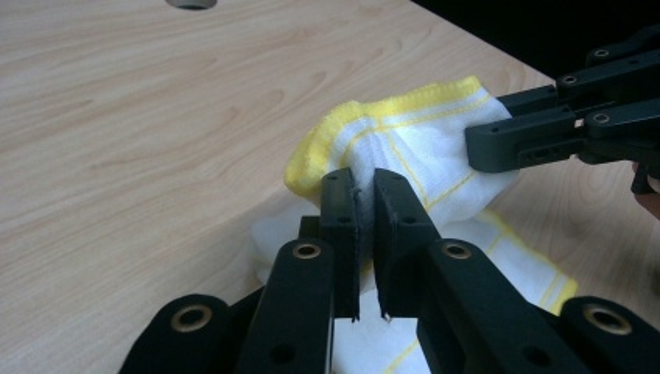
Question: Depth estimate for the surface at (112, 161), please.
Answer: 7.8 in.

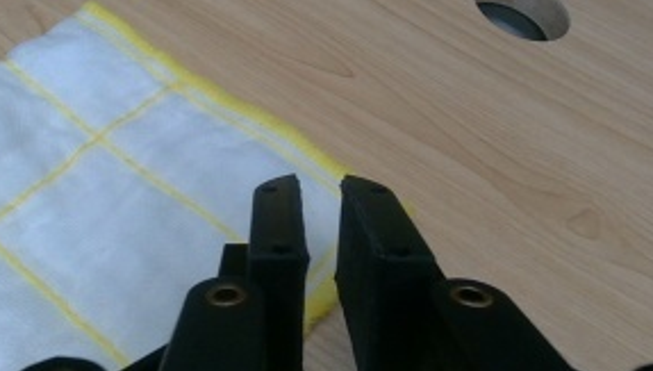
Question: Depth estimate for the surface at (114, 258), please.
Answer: 5.7 in.

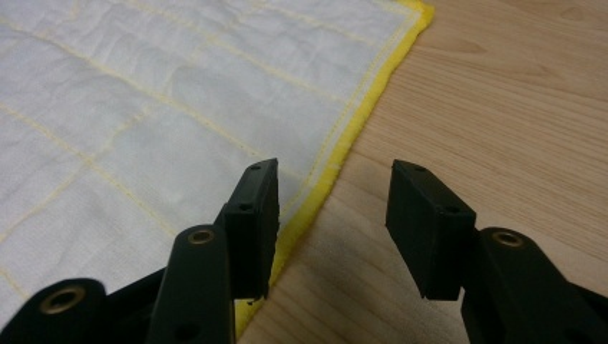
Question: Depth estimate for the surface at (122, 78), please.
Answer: 6.4 in.

